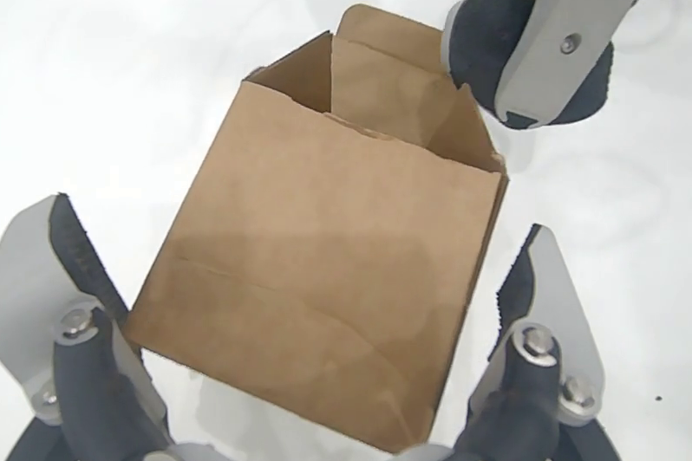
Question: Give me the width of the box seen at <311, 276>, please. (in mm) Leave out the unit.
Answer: 77

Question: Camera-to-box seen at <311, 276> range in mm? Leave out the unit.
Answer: 98

